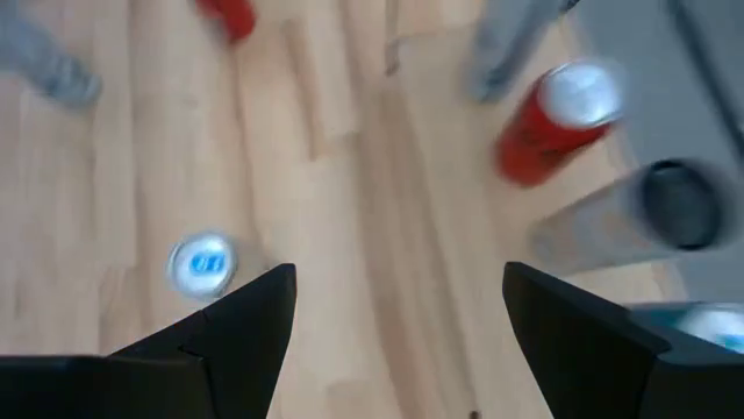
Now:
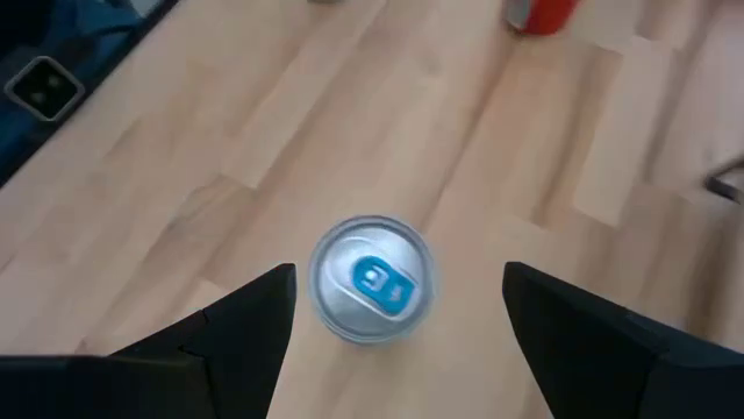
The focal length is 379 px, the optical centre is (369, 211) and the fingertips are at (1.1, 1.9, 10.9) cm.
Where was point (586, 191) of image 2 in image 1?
[330, 116]
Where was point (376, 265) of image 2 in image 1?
[202, 256]
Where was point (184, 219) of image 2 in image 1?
[107, 312]
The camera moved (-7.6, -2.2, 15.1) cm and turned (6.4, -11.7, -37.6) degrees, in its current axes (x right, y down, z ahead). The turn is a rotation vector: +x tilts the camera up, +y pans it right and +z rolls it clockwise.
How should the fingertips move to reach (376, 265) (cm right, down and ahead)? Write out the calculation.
Match in image 1: (202, 256)
Lens distortion: small
With the camera's turn undone = (202, 256) rotated by (-6.4, 11.7, 37.6) degrees = (276, 211)
Disparity in x = 276 - 376 = -100 px
Pixels from centre = 276 - 369 = -93 px
Depth = (focal length * move right - pixels from centre * move ahead) / disparity = (379 * (-7.6) - (-93) * 15.1) / (-100) = (-2880.4 - (-1404.3)) / (-100) = -1476.1 / (-100) = 14.8 cm
Right of the camera = (x - centre x) * depth / focal length = (376 - 369) * 14.8 / 379 = 0.3 cm
Down from the camera = (y - centre y) * depth / focal length = (265 - 211) * 14.8 / 379 = 2.1 cm
From the fingertips = (right, down, depth) - fingertips = (0.3, 2.1, 14.8) - (1.1, 1.9, 10.9) = (-0.8, 0.2, 3.9) cm
If I closed now, would that point be between the fingertips? no
